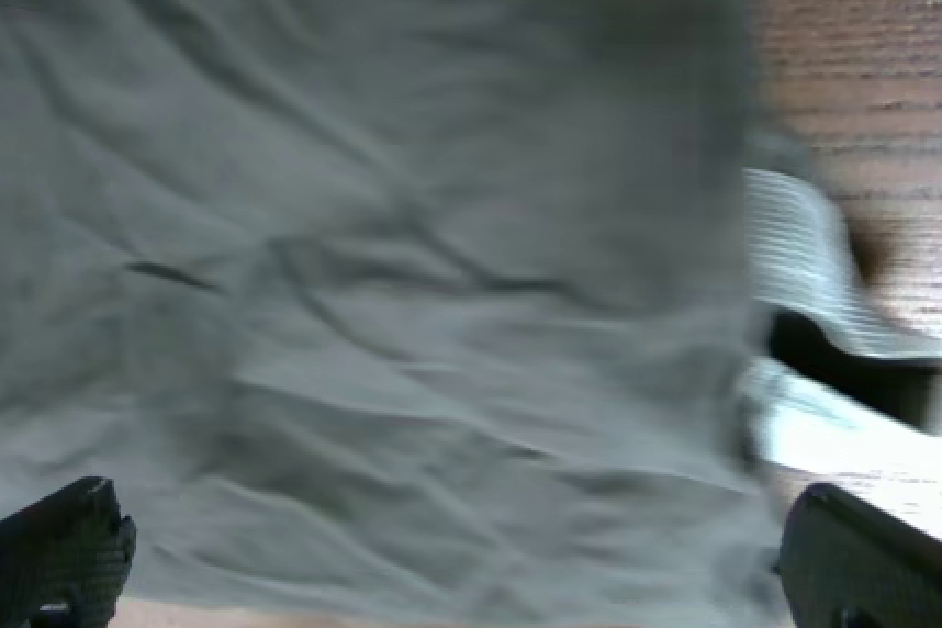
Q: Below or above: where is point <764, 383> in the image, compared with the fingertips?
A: Above.
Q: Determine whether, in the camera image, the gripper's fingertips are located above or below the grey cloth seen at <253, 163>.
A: Below.
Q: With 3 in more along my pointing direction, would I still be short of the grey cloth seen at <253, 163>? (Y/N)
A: Y.
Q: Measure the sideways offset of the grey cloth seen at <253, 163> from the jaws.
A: 56 mm left.
